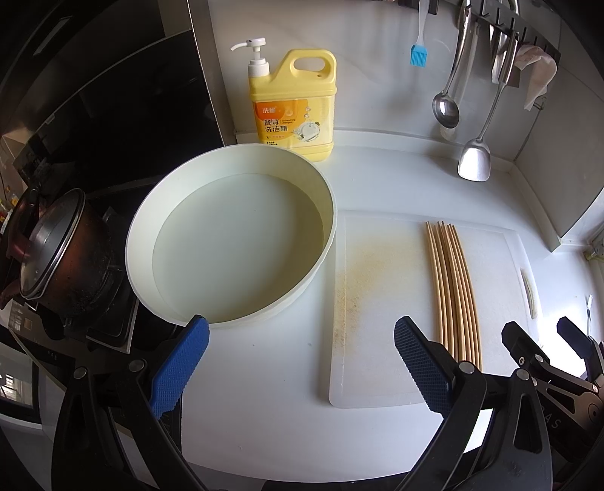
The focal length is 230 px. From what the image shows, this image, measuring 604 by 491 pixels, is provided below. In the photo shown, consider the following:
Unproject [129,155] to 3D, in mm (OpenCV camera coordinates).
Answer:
(-382, -216, 371)

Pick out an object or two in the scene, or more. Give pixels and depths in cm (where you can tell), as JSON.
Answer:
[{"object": "yellow dish-soap jug", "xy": [295, 110], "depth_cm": 32.1}, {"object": "board", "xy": [381, 287], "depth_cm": 28.4}, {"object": "dark pot", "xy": [57, 257]}, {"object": "white basin", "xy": [321, 264]}]

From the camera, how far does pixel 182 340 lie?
3.16 inches

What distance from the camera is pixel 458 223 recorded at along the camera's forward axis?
333 millimetres

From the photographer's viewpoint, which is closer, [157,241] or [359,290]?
[359,290]

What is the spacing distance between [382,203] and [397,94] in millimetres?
238

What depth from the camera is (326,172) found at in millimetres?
414

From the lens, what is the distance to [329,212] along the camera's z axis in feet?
0.923

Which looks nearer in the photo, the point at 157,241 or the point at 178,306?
the point at 178,306

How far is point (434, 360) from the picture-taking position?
0.070m

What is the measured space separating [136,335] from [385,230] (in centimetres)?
41.1

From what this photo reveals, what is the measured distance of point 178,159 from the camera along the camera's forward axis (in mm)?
403

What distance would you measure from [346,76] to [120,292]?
0.552m

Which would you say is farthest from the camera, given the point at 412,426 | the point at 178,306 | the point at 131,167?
the point at 131,167

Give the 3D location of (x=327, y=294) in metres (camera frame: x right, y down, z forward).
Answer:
(0.032, 0.054, 0.293)

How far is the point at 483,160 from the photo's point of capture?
35.9 cm

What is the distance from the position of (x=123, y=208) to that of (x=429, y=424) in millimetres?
682

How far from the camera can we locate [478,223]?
0.334 m
